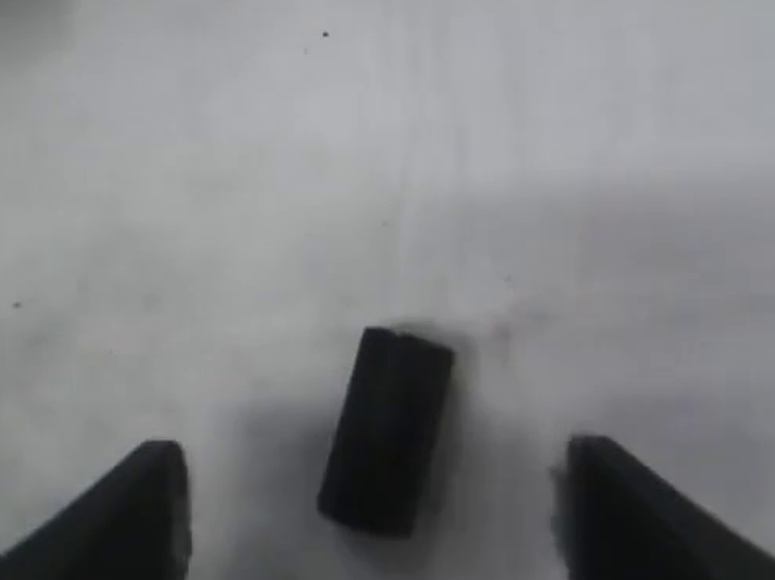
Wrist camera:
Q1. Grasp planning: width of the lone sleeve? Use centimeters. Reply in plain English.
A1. About 1.9 centimetres, judging by the image.

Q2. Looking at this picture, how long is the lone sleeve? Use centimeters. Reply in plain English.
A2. I'd say 3.5 centimetres.

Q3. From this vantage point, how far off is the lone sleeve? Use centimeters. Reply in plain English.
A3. The depth is 13.5 centimetres.

